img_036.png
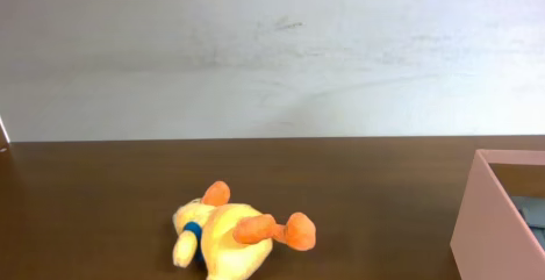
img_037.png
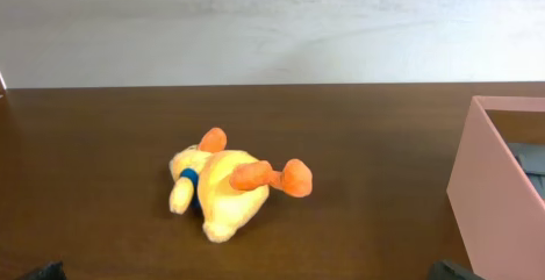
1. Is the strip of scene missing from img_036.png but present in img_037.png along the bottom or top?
bottom
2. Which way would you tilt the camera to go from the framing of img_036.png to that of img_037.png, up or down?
down
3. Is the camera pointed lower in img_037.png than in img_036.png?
yes
